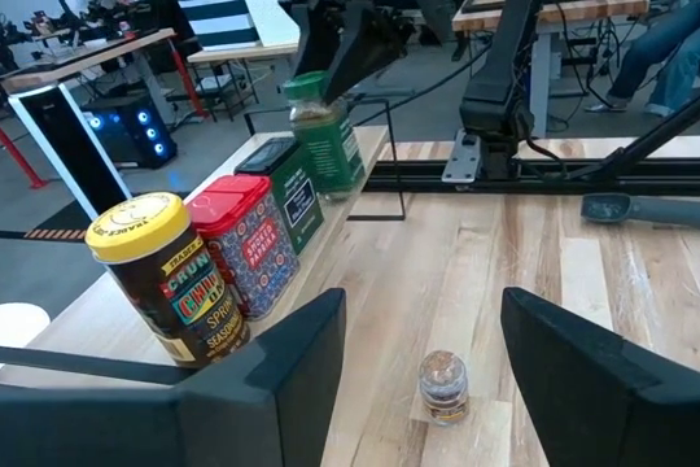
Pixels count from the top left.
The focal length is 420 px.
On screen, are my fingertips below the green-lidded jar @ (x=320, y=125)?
Yes.
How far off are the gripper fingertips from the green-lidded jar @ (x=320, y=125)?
Roughly 0.273 m.
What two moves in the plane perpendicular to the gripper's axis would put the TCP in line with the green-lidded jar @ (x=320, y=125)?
0.070 m to the left and 0.024 m up.
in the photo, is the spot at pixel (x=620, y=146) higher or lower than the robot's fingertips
Higher.
